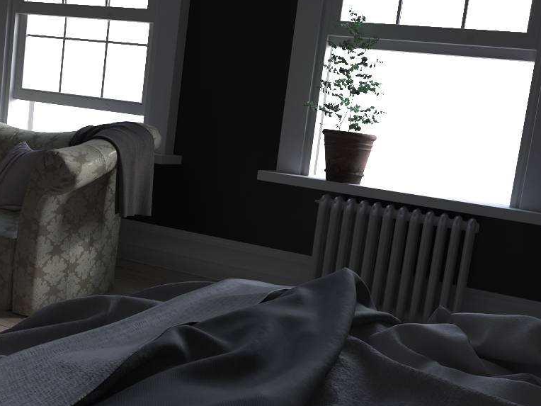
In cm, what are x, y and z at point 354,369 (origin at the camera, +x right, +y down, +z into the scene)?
(19, 37, 140)

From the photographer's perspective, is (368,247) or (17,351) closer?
(17,351)

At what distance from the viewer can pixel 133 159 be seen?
371 centimetres

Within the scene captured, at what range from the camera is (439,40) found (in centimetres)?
409

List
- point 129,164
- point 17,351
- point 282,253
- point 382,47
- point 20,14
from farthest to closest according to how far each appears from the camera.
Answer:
point 20,14
point 282,253
point 382,47
point 129,164
point 17,351

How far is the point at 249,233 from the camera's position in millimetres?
4789

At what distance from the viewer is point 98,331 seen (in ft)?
4.47

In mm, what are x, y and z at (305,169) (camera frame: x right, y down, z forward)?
(251, -237, 4479)

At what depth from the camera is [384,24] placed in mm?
4220

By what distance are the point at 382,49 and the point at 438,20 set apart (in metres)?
0.41

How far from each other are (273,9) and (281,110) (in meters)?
0.74

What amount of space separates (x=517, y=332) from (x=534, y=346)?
66mm

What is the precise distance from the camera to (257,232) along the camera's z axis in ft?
15.6

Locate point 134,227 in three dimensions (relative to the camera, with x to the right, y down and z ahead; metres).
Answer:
(-1.11, 0.20, 5.15)

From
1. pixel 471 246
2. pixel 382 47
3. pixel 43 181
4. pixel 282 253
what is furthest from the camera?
pixel 282 253

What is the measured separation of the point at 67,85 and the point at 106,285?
2.04 metres

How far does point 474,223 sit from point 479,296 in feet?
1.98

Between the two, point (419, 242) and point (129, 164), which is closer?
point (129, 164)

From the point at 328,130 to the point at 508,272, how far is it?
4.96 feet

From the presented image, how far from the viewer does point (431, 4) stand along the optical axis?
4117 millimetres

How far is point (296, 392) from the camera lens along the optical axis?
1110mm

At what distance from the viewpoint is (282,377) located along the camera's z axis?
1.17 meters

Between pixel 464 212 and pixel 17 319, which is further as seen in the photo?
pixel 464 212
